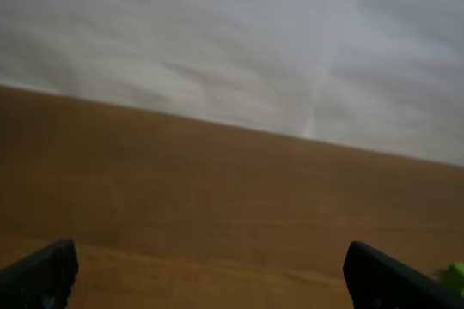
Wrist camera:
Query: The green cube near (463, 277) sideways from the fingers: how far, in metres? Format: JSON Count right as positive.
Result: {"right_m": 0.303}
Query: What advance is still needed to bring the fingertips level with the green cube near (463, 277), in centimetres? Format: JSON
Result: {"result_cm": 17.0}
